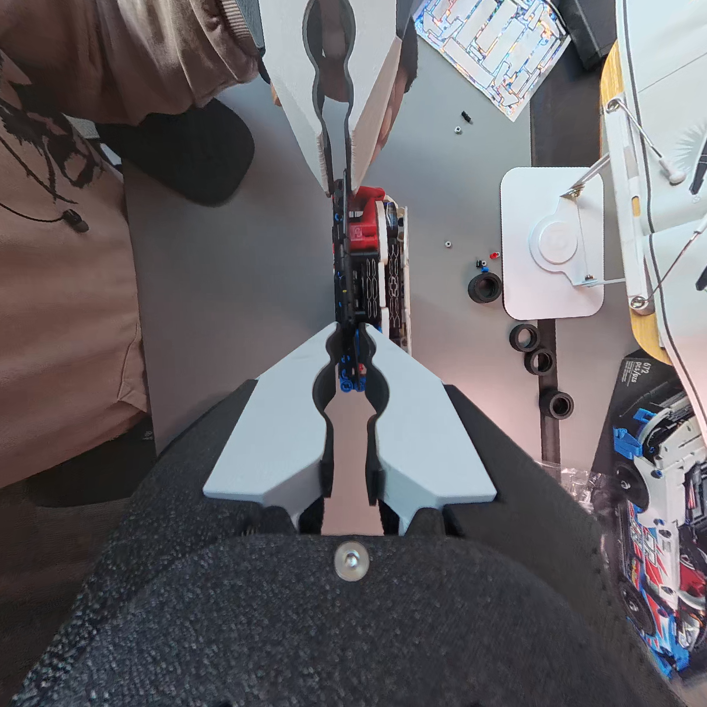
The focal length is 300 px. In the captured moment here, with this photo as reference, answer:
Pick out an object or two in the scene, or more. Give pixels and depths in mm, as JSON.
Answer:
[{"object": "grey bench", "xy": [229, 275], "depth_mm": 411}, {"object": "part-built lego car", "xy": [367, 267], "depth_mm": 161}, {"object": "loose black tyres", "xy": [485, 287], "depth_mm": 448}]

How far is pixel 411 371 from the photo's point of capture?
0.101m

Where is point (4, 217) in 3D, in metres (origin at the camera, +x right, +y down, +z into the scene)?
(-0.285, -0.112, 0.243)

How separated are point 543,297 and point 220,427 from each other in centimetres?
51.4

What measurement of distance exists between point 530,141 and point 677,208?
0.262 meters

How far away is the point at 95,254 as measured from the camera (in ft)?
1.083

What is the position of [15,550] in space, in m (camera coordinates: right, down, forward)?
(-1.191, 0.695, 1.046)

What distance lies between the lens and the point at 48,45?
0.261 metres

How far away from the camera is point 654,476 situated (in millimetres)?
398

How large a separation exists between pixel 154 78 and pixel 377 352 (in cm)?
38.3

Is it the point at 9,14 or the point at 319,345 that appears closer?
the point at 319,345

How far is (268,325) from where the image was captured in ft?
1.382

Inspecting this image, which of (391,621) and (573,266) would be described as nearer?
(391,621)

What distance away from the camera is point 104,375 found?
0.347 meters

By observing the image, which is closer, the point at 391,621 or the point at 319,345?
the point at 391,621

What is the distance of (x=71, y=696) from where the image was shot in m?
0.037

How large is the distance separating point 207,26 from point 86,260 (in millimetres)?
249

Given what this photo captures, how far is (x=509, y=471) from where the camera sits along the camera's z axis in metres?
0.068
